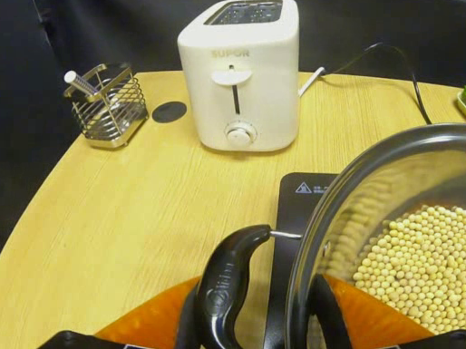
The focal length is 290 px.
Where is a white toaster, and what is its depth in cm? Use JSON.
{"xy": [240, 40], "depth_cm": 22.8}
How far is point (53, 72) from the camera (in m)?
0.471
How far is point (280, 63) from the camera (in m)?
0.247
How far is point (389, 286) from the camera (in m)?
0.160
